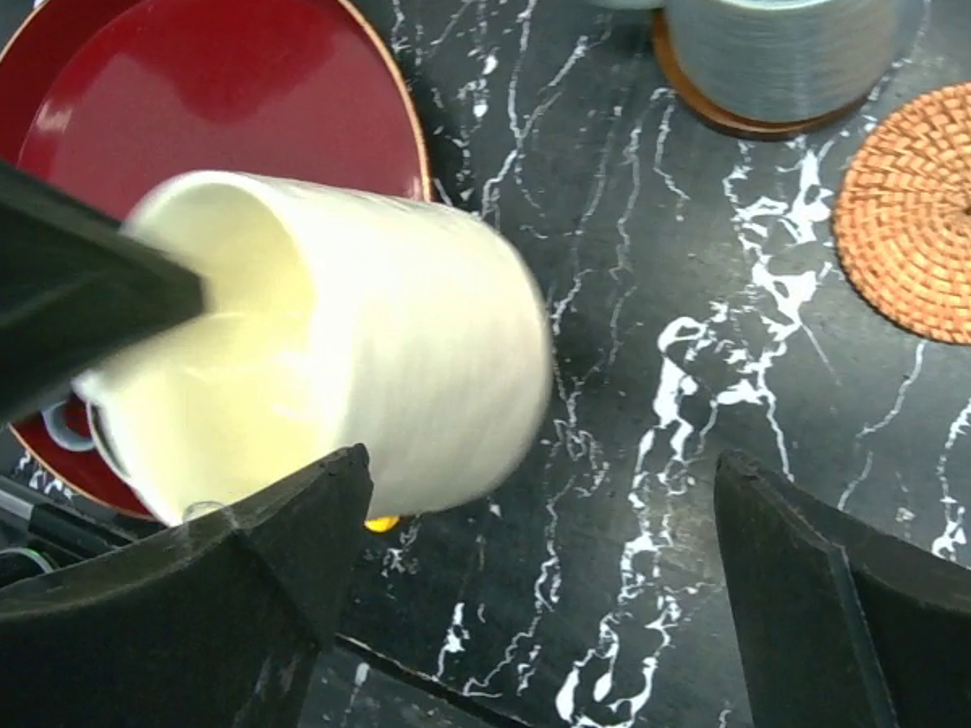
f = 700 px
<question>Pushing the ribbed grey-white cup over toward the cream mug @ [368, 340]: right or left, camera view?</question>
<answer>left</answer>
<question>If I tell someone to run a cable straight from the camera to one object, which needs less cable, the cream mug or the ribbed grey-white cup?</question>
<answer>the cream mug</answer>
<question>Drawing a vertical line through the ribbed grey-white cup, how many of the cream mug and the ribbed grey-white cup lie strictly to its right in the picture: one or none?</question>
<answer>none</answer>
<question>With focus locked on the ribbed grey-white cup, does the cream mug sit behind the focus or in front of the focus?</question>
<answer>in front of the focus</answer>
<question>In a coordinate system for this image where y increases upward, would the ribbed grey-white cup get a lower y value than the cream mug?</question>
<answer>no</answer>
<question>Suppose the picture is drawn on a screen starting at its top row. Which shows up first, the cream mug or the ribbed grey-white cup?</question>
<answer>the ribbed grey-white cup</answer>
